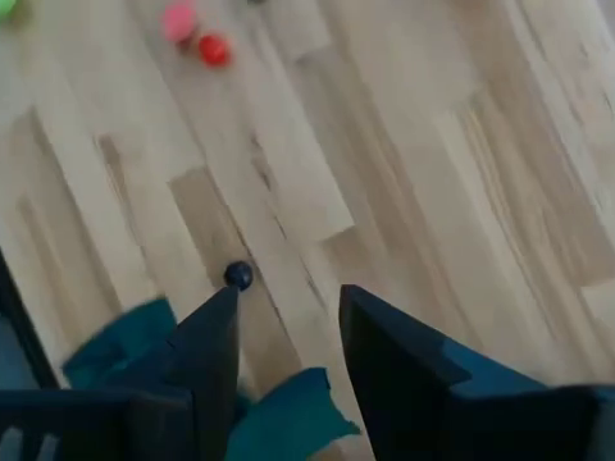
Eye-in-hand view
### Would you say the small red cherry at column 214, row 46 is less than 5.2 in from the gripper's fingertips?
no

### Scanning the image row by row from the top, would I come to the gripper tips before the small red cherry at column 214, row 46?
no

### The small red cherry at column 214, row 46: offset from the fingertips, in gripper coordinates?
1.7 in left / 3.1 in up / 11.0 in forward

